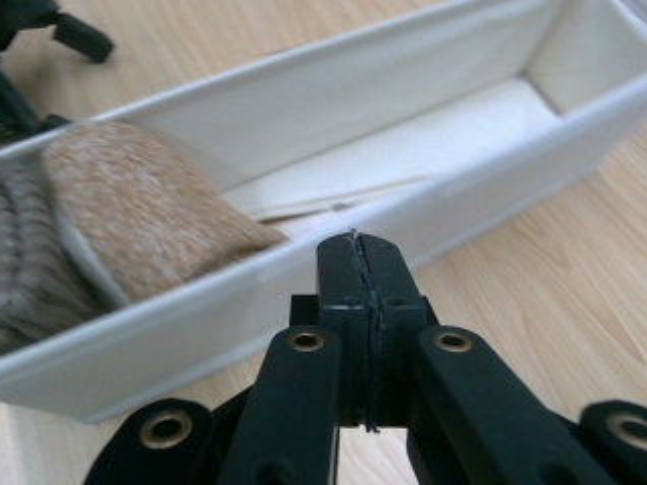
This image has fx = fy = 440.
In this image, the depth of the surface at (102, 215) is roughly 180 mm.
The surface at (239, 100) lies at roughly 237 mm from the camera.
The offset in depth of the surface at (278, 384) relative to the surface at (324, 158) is -249 mm.
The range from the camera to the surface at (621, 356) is 266 mm.
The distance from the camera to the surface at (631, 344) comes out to 270 mm.
